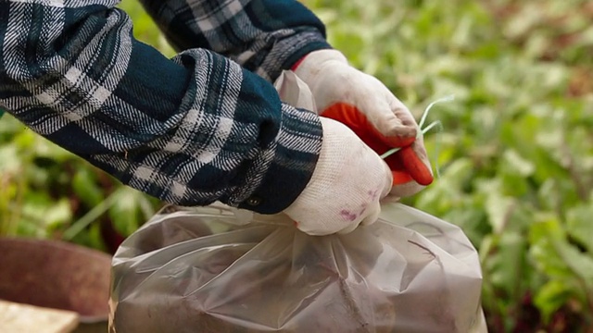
(1) Please tell me the depth of point (229, 222) as seen from the camera. Answer in a sentence.
Solution: Looking through the camera, point (229, 222) is about 1.3 m away.
(2) depth of the shirt cuff at (287, 163)
Answer in a sentence.
Solution: From where the picture was taken, the shirt cuff at (287, 163) is about 1.2 m away.
(3) How far does the white work glove at (369, 115) lie from the point of view of this shot? Answer in a sentence.
Solution: The estimated depth of the white work glove at (369, 115) from the camera is 1.3 m.
(4) What's the camera's distance to point (343, 223)? Answer in a sentence.
Solution: The depth of point (343, 223) is 1.2 m.
(5) What's the camera depth reading for point (163, 111)? Answer in a sentence.
Solution: The camera sees point (163, 111) at a depth of 1.2 m.
(6) What's the distance to point (225, 158) from the camera position? Answer in a sentence.
Solution: Point (225, 158) has a depth from the camera of 1.2 m.
